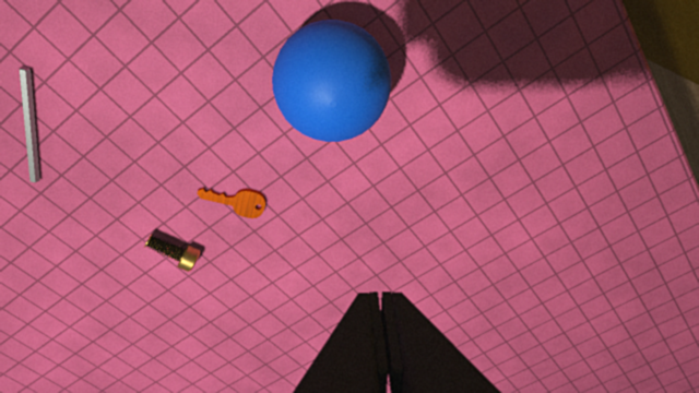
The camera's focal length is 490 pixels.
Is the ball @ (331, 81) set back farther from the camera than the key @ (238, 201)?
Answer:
Nope.
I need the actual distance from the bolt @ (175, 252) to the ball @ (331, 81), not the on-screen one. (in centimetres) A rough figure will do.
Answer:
About 16 cm.
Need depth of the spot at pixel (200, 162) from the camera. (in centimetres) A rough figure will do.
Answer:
About 28 cm.
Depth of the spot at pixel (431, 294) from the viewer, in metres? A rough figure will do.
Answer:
About 0.35 m.
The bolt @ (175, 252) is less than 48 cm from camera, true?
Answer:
Yep.
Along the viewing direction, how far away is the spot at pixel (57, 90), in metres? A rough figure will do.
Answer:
About 0.26 m.
